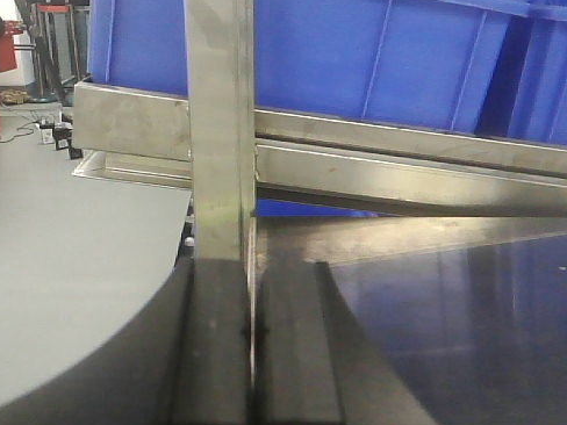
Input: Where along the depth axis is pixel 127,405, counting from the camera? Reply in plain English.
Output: Roughly 6.8 centimeters from the viewpoint.
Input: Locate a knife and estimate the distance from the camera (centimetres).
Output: I can't see the knife here.
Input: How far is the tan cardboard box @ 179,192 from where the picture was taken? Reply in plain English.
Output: I'd need a view that shows the tan cardboard box, and this one doesn't.
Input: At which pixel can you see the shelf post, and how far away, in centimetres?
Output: 219,86, 53.6 centimeters
